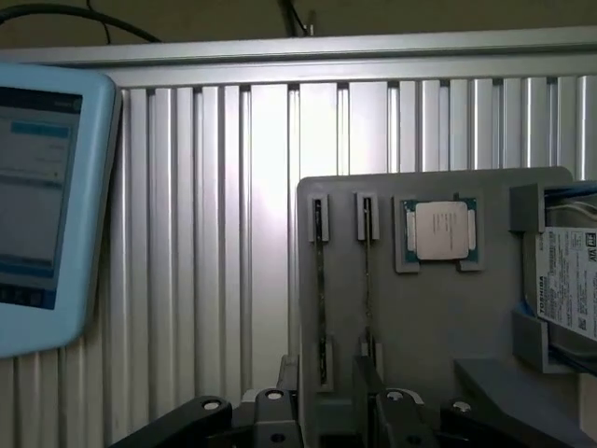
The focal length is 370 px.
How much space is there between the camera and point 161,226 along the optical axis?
0.30 metres

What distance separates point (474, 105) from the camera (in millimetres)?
286

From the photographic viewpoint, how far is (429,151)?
286mm

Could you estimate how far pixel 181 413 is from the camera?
0.10m

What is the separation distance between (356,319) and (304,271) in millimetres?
55

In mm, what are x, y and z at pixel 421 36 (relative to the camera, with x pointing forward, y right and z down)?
(287, 97, -151)

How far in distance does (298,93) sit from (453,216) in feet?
0.50

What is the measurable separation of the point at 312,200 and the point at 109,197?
6.69 inches

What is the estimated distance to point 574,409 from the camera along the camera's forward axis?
0.911ft

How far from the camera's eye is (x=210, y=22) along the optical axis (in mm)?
1091

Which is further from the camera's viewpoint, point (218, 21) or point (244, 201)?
point (218, 21)

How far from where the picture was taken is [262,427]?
0.304ft

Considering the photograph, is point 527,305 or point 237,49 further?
point 237,49

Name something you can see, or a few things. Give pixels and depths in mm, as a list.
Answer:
- pale blue tablet (46, 205): 271 mm
- labelled hard drive (569, 289): 219 mm
- ribbed aluminium table (233, 234): 295 mm
- grey parts tray (437, 326): 280 mm
- processor (437, 229): 267 mm

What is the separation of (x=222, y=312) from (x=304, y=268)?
0.250 feet

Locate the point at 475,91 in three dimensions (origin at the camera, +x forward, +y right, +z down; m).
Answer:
(0.286, 0.139, -0.108)

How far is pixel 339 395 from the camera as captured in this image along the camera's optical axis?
28.4 centimetres

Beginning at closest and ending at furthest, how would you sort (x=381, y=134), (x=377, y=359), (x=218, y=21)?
(x=377, y=359) → (x=381, y=134) → (x=218, y=21)
